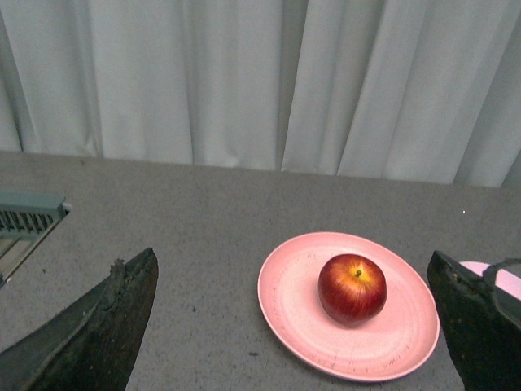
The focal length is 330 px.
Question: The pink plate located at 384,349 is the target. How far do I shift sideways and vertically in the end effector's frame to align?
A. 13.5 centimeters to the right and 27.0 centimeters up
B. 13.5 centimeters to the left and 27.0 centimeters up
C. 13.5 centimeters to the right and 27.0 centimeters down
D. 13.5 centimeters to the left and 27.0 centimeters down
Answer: C.

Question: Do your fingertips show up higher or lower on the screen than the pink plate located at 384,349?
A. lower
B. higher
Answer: B.

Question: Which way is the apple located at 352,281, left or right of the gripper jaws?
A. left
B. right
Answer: B.

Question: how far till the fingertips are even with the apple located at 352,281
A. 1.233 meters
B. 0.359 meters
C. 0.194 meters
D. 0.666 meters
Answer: C.

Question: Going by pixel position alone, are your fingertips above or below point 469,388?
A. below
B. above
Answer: B.

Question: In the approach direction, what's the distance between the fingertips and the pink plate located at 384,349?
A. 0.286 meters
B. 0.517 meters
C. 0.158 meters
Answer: C.

